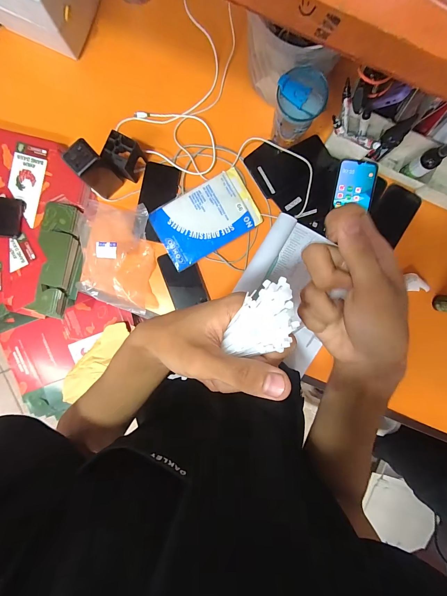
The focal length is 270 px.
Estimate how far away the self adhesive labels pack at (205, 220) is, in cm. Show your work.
Opposite edges: (162, 244), (249, 193)
Actual size ≈ 22.3 cm
Size in pixels = √((249 - 162)² + (244 - 193)²) = 101 px
Distance from the camera = focal length × actual size / size in pixels = 270 × 22.3 / 101 = 59.6 cm
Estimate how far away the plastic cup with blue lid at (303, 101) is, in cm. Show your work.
Opposite edges: (299, 66), (290, 146)
Actual size ≈ 15.3 cm
Size in pixels = √((299 - 290)² + (146 - 66)²) = 81 px
Distance from the camera = focal length × actual size / size in pixels = 270 × 15.3 / 81 = 51.0 cm
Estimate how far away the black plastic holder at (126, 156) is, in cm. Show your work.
Opposite edges: (105, 141), (147, 162)
Actual size ≈ 9.6 cm
Size in pixels = √((147 - 105)² + (162 - 141)²) = 47 px
Distance from the camera = focal length × actual size / size in pixels = 270 × 9.6 / 47 = 55.1 cm
